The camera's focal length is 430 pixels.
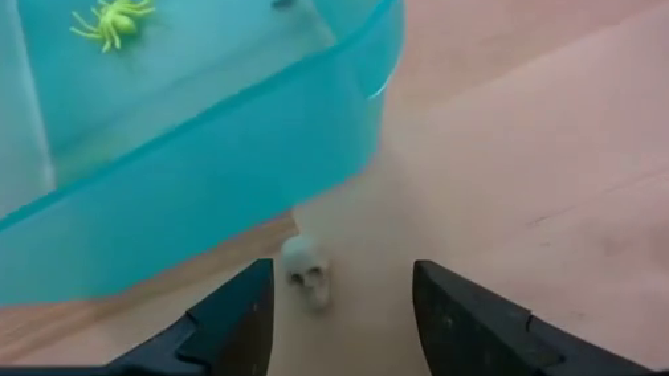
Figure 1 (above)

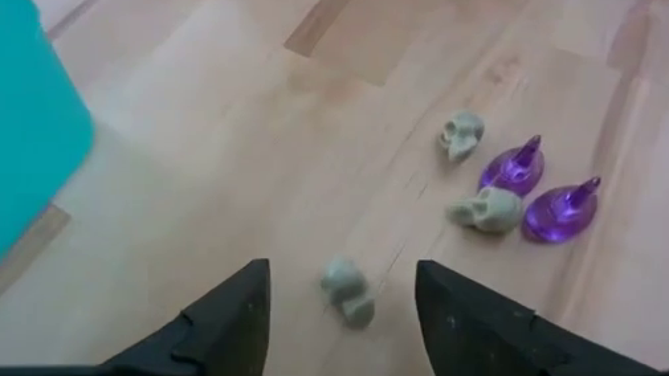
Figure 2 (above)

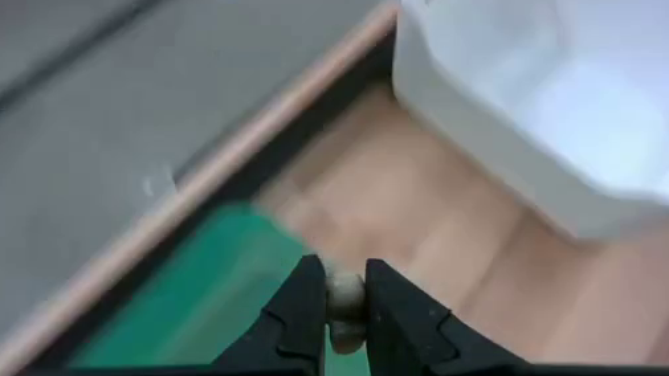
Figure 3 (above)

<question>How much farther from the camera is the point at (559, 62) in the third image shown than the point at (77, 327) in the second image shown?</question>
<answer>204 millimeters</answer>
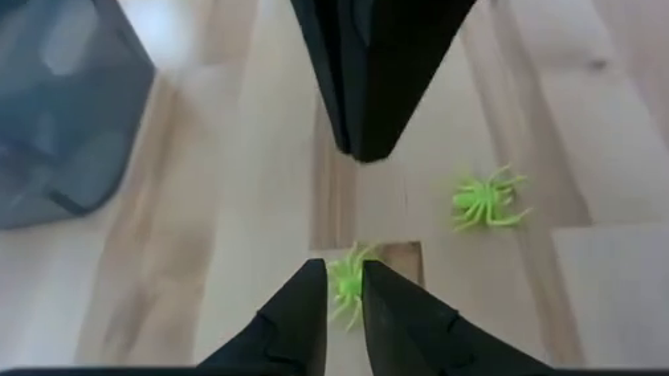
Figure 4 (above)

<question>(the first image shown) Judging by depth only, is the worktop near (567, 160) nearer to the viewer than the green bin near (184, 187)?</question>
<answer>Nope</answer>
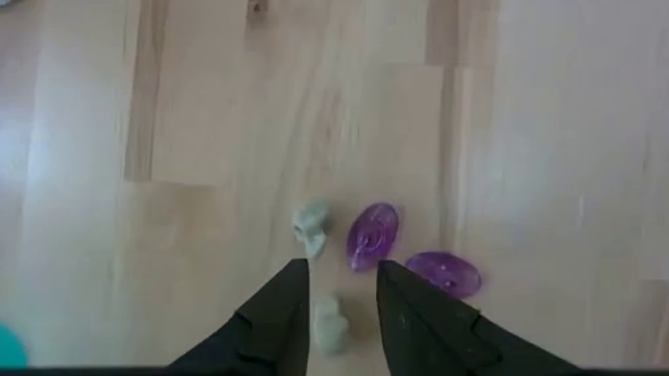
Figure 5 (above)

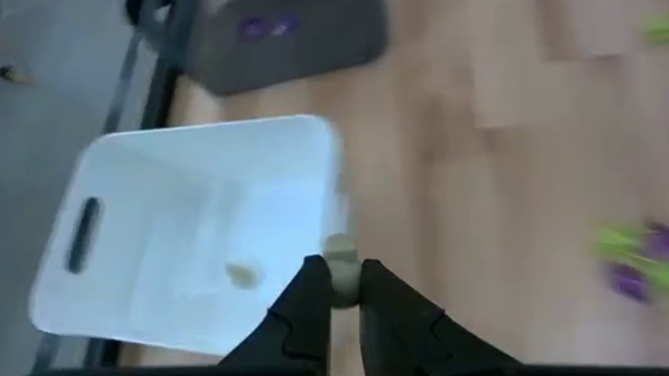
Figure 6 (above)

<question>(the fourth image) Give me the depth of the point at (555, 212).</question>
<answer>154 millimeters</answer>
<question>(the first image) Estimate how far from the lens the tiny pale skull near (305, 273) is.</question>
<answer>120 millimeters</answer>
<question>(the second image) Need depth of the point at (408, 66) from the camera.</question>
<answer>162 millimeters</answer>
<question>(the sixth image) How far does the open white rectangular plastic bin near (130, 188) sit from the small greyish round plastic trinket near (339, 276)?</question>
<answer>280 millimeters</answer>
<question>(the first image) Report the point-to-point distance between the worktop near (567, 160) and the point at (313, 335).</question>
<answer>82 millimeters</answer>
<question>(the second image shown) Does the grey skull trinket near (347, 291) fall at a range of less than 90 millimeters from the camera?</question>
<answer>Nope</answer>
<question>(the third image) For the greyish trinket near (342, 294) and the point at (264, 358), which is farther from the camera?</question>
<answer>The greyish trinket near (342, 294)</answer>
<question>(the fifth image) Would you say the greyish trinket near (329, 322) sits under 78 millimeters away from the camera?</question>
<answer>Nope</answer>
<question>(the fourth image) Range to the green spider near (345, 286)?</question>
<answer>156 millimeters</answer>
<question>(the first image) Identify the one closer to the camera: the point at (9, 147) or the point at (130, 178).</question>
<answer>The point at (130, 178)</answer>
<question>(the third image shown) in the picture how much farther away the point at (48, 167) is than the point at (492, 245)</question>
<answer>899 millimeters</answer>
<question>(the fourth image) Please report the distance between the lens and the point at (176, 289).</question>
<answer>173 millimeters</answer>
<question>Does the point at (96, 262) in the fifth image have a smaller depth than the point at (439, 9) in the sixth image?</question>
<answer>Yep</answer>
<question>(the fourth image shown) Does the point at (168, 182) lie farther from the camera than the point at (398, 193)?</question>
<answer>Yep</answer>
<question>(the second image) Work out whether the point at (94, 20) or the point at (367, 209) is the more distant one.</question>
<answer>The point at (94, 20)</answer>
